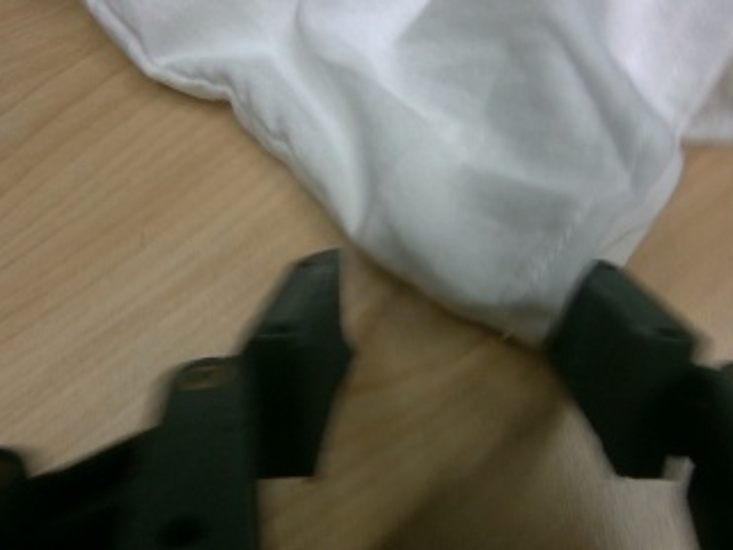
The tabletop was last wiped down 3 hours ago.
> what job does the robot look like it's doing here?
It looks like it's handling or about to grab something on the table, maybe to fold or move it.
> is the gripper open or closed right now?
The gripper is open, with a wide gap between its fingers.
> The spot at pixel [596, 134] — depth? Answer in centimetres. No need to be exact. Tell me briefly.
10 centimetres.
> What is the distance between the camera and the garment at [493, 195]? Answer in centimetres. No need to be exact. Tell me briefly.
I'd say 10 centimetres.
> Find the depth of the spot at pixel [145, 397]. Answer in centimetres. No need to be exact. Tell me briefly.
Looks like 11 centimetres.
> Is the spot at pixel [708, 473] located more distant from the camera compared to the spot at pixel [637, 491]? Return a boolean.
False
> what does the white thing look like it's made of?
It looks like soft woven fabric.
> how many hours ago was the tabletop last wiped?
It was last wiped 3 hours ago.
